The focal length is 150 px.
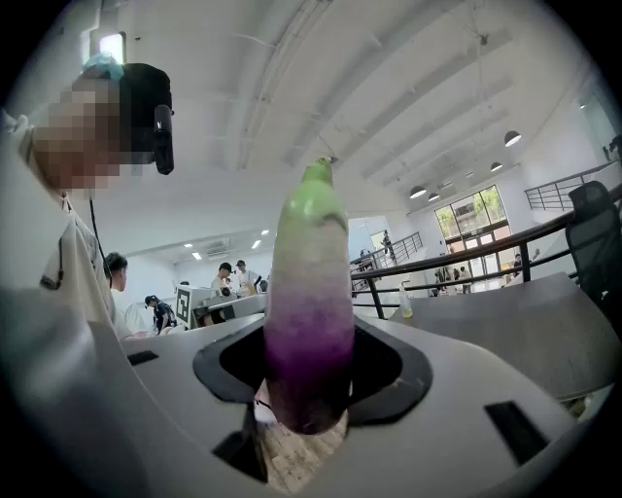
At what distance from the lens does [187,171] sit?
203.1cm

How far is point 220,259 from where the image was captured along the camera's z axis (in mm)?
6150

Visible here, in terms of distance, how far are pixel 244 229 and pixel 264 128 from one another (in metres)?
1.813

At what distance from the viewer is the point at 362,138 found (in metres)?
3.130

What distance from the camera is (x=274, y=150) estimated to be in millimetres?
2624

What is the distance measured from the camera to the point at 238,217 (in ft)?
8.030

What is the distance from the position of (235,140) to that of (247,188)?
36.20 inches

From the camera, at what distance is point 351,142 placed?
3.255 metres

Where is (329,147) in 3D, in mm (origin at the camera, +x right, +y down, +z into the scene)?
(443, -2369, 3244)

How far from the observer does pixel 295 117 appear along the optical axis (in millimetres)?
2094

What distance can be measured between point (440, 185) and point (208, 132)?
8127mm

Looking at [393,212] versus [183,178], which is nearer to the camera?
[183,178]

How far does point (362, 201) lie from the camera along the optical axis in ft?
15.317

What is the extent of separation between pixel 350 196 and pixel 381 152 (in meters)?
1.711

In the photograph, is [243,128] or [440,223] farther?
[440,223]

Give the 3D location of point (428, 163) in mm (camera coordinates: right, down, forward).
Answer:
(4331, -2959, 4235)

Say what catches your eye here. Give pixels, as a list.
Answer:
- eggplant (311, 293)
